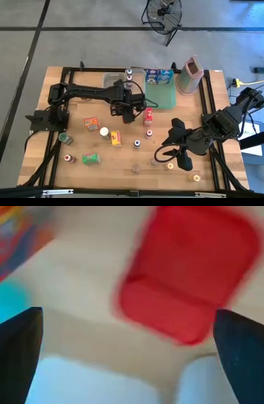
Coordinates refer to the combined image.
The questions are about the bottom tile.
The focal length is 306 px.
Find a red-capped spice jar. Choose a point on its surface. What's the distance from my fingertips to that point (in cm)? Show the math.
Where the fingertips would meet: at (127, 321), depth ≈ 11.0 cm
Red-capped spice jar: at (190, 267), depth ≈ 12.6 cm
Ahead = object depth − fingertip depth = 12.6 − 11.0 = 1.6 cm
Right of the fingertips ≈ 2.8 cm
Down from the fingertips ≈ -1.9 cm
Distance = √(ahead² + right² + down²) = √(1.6² + 2.8² + (-1.9)²) = 3.7 cm
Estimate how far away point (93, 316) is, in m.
0.25
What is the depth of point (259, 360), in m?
0.08
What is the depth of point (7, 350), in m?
0.08
